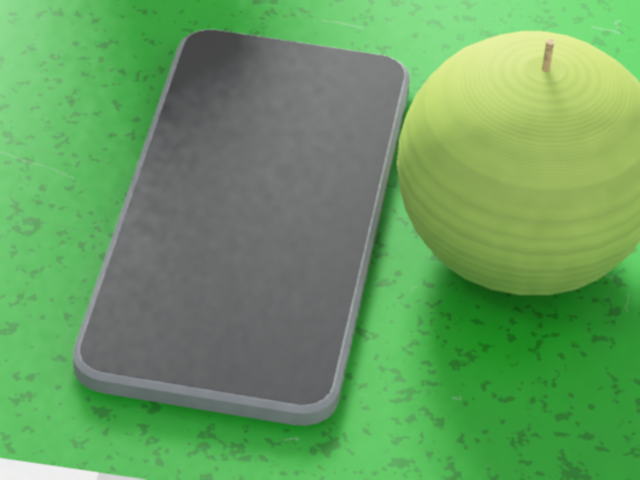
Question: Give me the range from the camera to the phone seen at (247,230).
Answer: 68.5 centimeters

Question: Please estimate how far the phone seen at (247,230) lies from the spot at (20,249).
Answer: 6.8 centimeters

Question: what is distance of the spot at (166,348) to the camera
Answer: 64.9 centimeters

